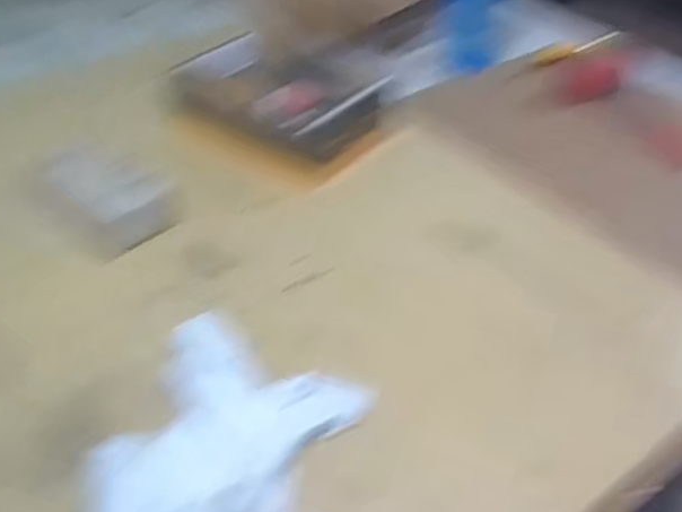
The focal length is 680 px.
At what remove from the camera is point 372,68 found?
4.410 feet

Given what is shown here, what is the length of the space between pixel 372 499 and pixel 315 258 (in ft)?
1.19

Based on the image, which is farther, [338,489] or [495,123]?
[495,123]

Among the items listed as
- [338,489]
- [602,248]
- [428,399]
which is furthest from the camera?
[602,248]

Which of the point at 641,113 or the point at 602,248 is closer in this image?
the point at 602,248

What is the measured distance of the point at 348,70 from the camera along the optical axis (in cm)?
132.8

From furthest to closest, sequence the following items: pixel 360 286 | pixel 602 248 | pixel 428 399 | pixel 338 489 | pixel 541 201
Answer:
pixel 541 201 > pixel 602 248 > pixel 360 286 > pixel 428 399 > pixel 338 489

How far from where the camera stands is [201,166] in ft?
3.49

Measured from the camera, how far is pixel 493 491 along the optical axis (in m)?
0.70

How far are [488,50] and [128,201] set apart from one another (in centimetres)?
85.8

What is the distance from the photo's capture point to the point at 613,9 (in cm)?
210.5

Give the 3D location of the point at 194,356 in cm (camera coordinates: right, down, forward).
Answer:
(-15.3, 10.6, 71.1)

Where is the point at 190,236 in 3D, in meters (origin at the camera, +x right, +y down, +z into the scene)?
(-0.209, -0.026, 0.941)

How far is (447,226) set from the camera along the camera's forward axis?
103.6cm

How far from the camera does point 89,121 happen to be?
111.7 centimetres

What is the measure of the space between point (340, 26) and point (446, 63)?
0.789 ft

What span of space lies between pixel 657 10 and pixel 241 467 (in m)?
2.04

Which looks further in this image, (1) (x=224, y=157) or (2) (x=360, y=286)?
(1) (x=224, y=157)

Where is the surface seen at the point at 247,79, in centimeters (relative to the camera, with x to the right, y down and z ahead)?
(-16.8, -31.8, 122.9)

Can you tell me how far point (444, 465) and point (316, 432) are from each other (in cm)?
15.1

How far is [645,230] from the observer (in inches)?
44.70

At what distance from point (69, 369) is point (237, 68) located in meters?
0.66

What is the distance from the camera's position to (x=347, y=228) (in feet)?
3.28
